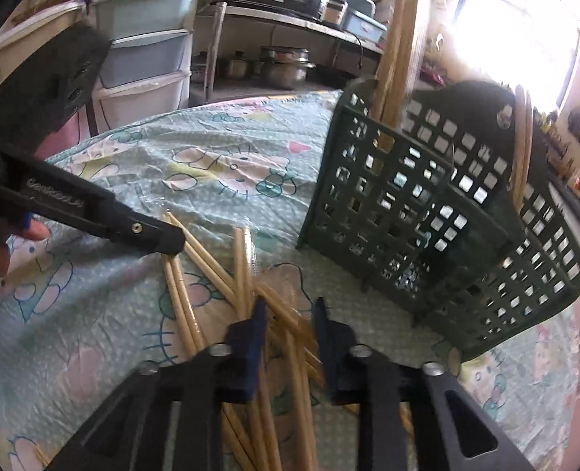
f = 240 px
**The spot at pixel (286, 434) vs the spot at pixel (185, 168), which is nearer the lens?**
spot at pixel (286, 434)

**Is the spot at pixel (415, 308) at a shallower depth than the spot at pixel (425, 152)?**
No.

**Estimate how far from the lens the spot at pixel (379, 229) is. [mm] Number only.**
135

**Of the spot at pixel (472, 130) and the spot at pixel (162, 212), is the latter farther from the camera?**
Yes.

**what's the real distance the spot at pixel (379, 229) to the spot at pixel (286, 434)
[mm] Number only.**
124

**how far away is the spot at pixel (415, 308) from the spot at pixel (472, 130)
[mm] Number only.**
134

